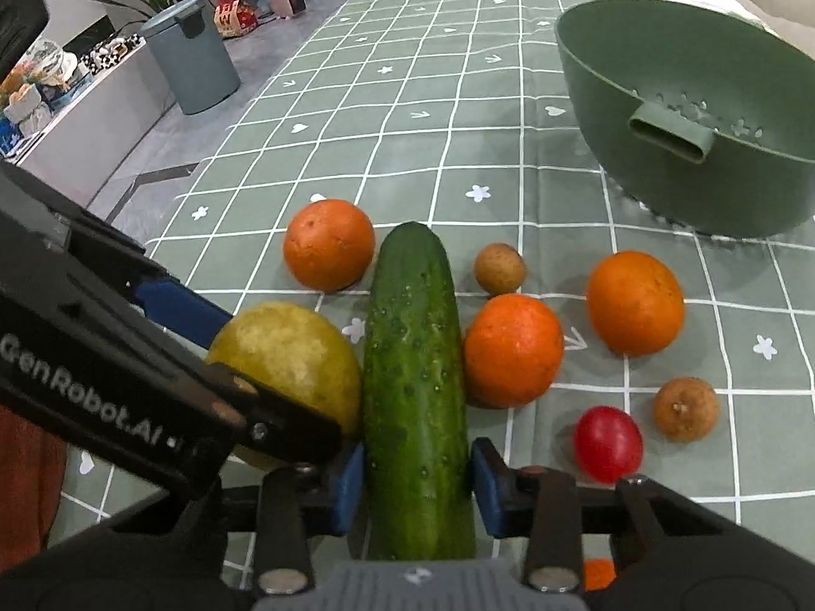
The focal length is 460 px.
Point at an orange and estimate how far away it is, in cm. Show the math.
Location: (513, 344)
Opposite edges: (513, 294), (513, 406)
Span in the image = 406 − 294 = 112 px
Real span ≈ 4.1 cm
Depth = focal length × real span / span in the image = 460 × 4.1 / 112 = 16.8 cm
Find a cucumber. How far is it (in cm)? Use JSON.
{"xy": [421, 508], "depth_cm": 12.1}
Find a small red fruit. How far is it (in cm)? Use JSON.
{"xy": [606, 436], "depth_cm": 15.0}
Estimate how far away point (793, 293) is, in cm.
18.3
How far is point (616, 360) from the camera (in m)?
0.186
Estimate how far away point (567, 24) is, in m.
0.217
